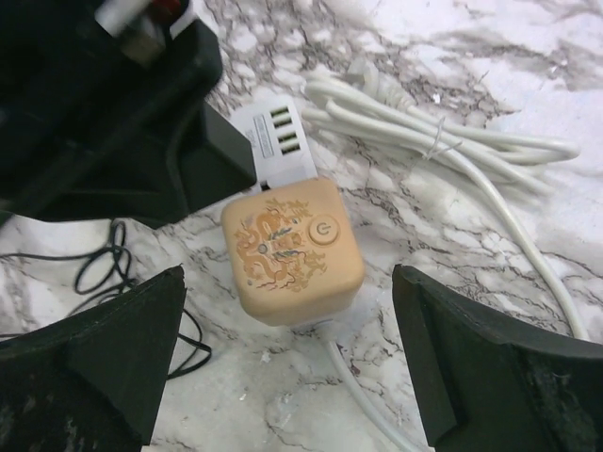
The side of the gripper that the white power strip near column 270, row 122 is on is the left.
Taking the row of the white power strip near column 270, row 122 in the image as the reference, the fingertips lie below it.
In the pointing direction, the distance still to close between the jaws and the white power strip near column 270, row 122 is 0.141m.
